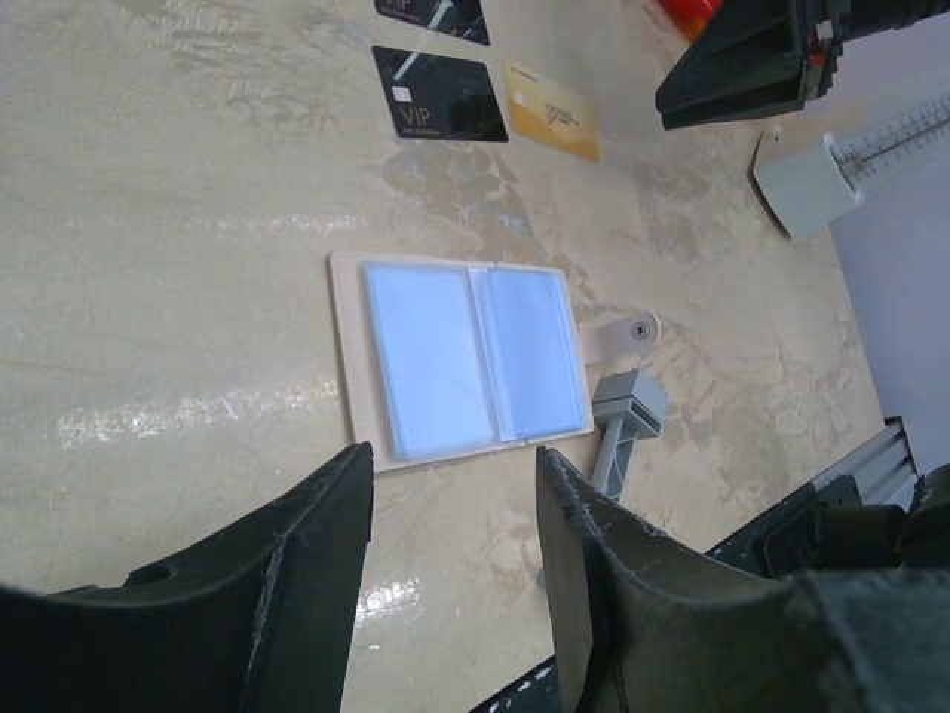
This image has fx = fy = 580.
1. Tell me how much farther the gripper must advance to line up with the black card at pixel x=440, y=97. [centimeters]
25.6
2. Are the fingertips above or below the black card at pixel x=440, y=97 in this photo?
below
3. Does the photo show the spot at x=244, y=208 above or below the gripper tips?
above
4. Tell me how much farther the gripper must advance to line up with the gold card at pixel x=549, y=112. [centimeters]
31.0
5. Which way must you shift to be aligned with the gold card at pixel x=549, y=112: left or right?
right
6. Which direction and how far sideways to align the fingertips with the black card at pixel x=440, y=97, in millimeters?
left: 16
